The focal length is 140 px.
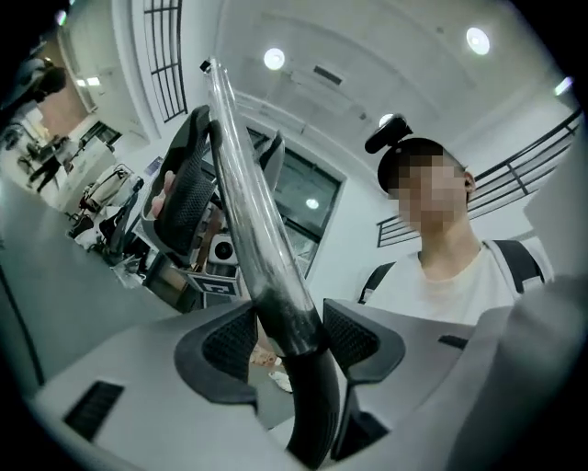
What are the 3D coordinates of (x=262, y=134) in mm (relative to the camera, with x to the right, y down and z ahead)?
(-858, -2817, 3484)

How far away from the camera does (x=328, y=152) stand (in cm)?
350.4

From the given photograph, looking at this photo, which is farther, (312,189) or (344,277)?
(312,189)

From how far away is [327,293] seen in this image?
2.58m

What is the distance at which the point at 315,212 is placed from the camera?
3.44 m

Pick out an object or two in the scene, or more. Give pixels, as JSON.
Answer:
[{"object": "tube", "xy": [249, 212]}]

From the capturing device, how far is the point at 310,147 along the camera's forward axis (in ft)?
11.32

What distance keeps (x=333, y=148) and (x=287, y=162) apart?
4.367 ft

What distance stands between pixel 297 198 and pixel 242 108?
311.8cm

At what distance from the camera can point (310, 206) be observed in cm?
343.3

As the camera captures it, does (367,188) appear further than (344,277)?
Yes

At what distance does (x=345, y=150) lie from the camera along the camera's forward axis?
3.27m

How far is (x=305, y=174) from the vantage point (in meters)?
3.66

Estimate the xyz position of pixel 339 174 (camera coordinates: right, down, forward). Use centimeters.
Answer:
(134.1, -165.6, 367.3)

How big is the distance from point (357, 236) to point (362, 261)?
0.60 metres

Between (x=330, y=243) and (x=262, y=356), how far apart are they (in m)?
2.43

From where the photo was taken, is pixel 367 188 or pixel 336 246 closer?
pixel 336 246

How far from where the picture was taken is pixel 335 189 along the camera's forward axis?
3.85m
